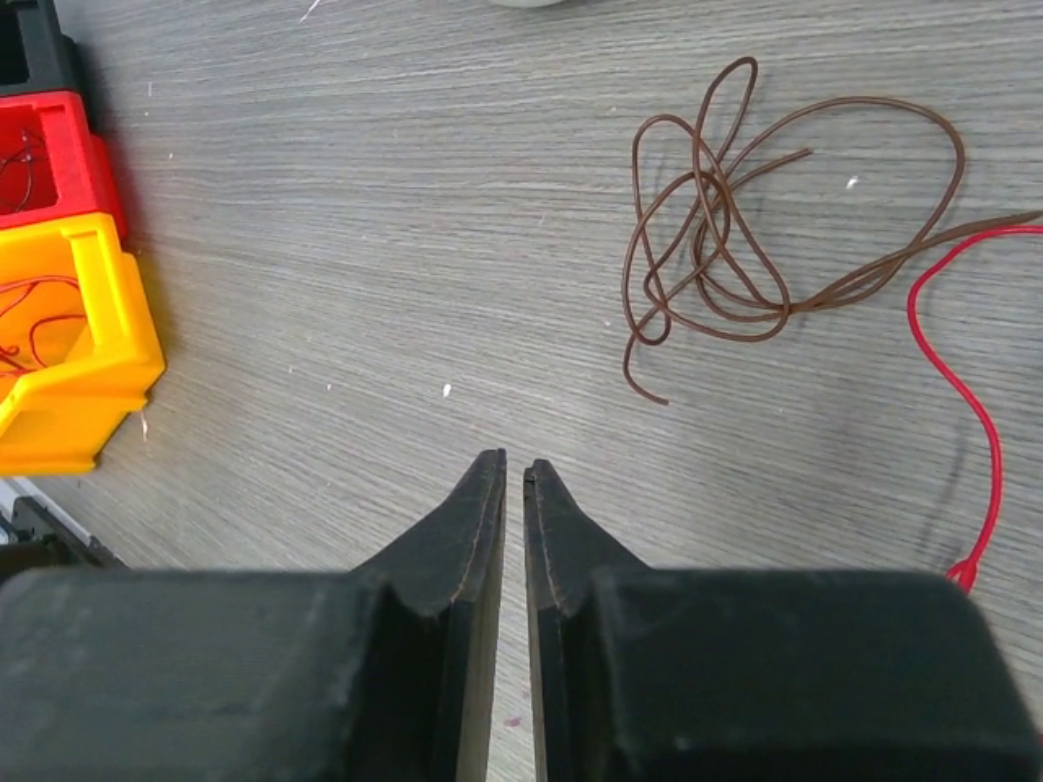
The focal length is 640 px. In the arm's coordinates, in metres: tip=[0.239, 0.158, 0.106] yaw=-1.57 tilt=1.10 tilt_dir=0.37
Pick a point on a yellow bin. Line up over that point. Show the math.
Yellow bin: pixel (67, 277)
Spot straight below the gripper: (666, 464)
Offset right in the picture ~ -0.417 m
Offset up in the picture ~ 0.123 m
Picture right, in the arm's axes = (cos(yaw), sin(yaw)) = (cos(-1.57), sin(-1.57)) = (0.001, -1.000)
Picture up, in the arm's axes = (-sin(yaw), cos(yaw)) = (1.000, 0.001)
Move = offset right * picture right + offset up * picture up = -0.417 * (0.001, -1.000) + 0.123 * (1.000, 0.001) = (0.123, 0.417) m
Target = tip + move = (0.239, 0.158) + (0.123, 0.417) = (0.362, 0.575) m
Distance to move = sqrt(0.123**2 + 0.417**2) = 0.435 m
Lined up before the move (within 0.02 m)? 0.435 >= 0.02, so no
